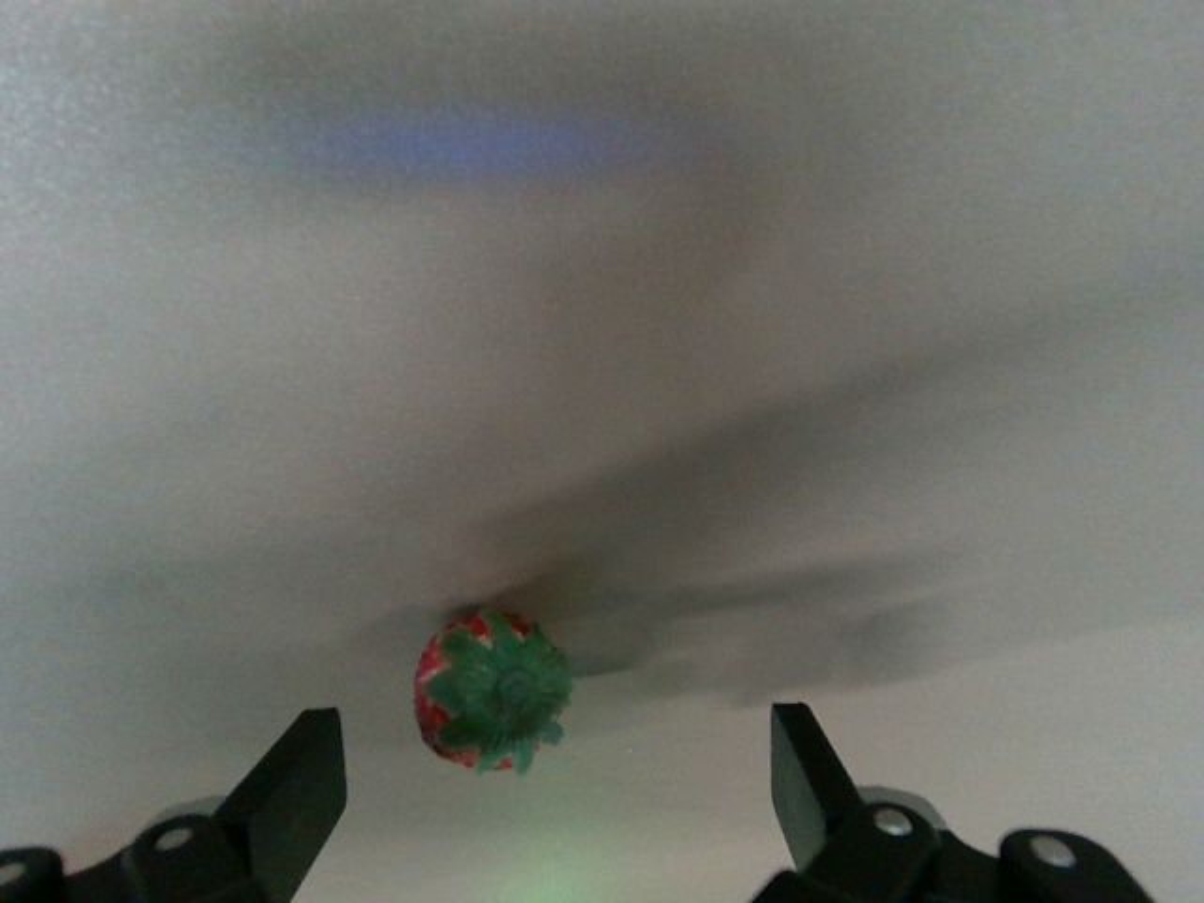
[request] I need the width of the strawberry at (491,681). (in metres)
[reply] 0.031 m
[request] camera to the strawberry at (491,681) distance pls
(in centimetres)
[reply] 14.8 cm
